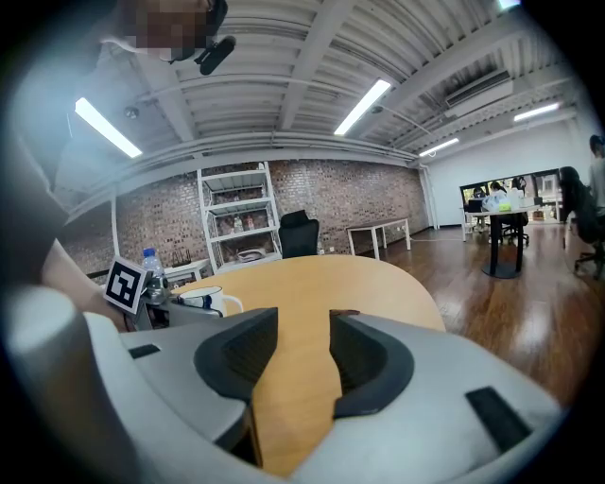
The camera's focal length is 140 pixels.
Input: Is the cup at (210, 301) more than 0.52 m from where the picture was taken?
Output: No.
